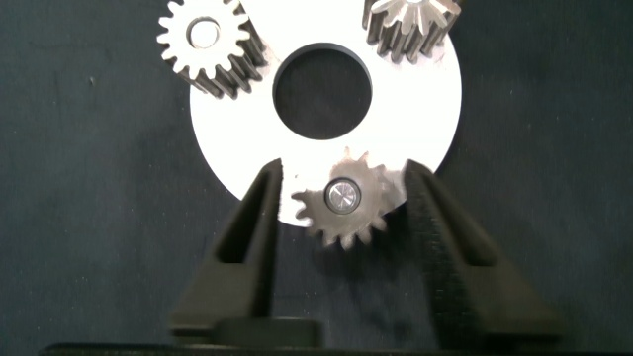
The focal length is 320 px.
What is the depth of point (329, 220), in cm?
12.3
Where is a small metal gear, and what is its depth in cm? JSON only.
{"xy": [346, 208], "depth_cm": 12.6}
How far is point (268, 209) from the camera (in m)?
0.10
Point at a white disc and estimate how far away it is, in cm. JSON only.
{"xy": [406, 130], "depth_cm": 16.4}
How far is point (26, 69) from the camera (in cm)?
18.4
